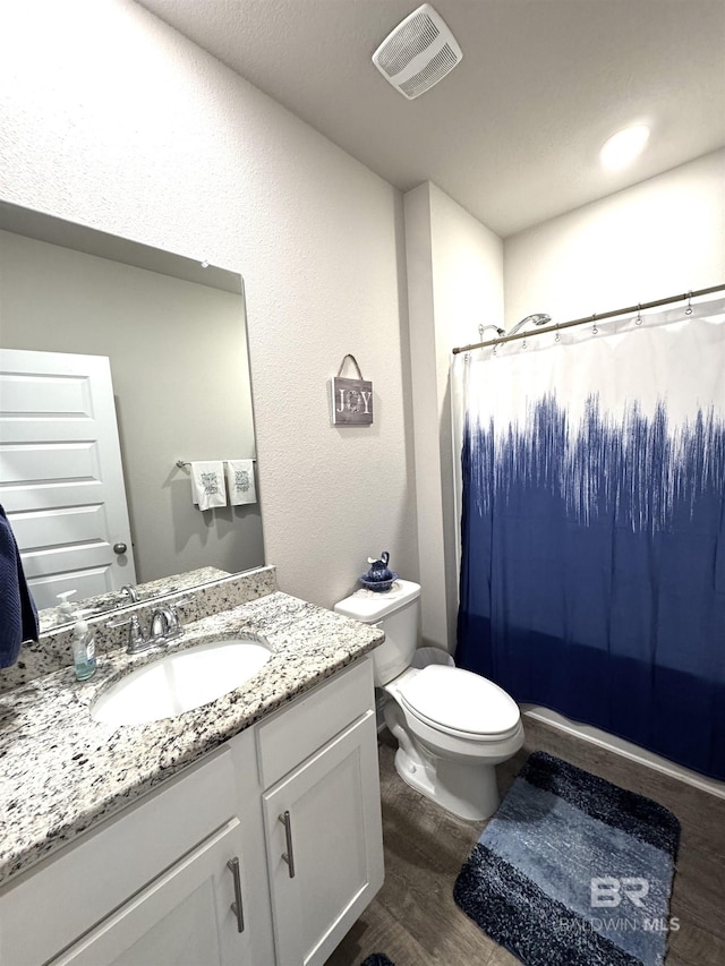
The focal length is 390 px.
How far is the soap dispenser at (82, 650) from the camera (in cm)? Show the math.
Edges: (82, 620), (85, 680)
True size ≈ 14.4 cm
Size in pixels = √((85 − 82)² + (680 − 620)²) = 60 px
Depth = focal length × true size ÷ size in pixels = 390 × 14.4 ÷ 60 = 93.6 cm
